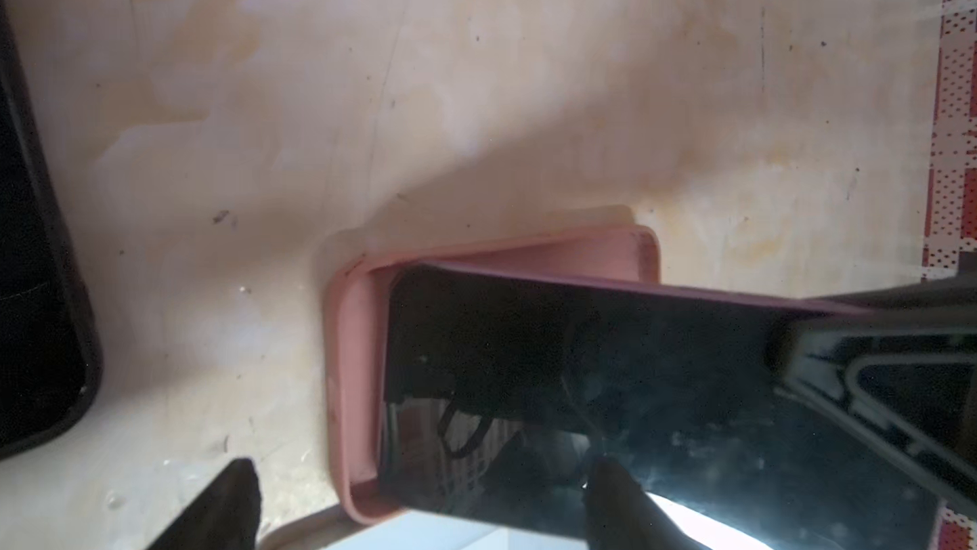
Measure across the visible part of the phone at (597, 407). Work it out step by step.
Actual span ≈ 12.7 cm
Edge pixels: (385, 375), (868, 449)
Span in pixels = √((868 − 385)² + (449 − 375)²) = 489 px
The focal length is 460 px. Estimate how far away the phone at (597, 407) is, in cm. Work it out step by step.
Depth = focal length × actual span / span in pixels = 460 × 12.7 / 489 = 11.9 cm
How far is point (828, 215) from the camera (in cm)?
31.9
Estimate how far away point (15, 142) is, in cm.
8.9
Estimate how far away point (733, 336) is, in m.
0.12
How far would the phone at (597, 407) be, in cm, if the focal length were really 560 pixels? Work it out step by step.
Depth = focal length × actual span / span in pixels = 560 × 12.7 / 489 = 14.5 cm
